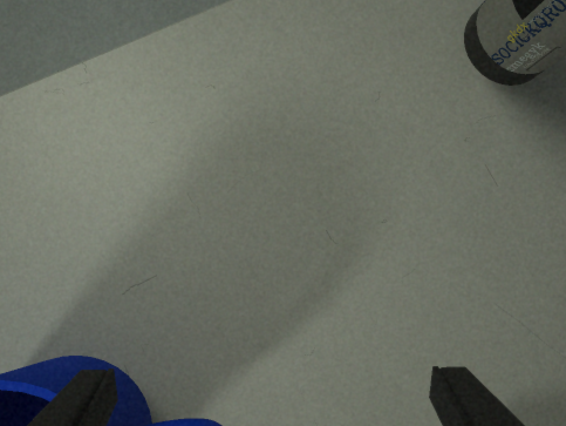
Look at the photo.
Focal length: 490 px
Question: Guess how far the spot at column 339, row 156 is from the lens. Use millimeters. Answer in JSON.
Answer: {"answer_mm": 289}

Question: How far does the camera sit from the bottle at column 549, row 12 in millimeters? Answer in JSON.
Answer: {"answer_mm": 253}

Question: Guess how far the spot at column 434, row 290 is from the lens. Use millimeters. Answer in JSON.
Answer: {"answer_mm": 282}

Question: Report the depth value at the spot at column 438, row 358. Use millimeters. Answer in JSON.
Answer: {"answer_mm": 274}

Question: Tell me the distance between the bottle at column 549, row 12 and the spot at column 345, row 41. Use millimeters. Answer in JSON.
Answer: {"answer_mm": 107}

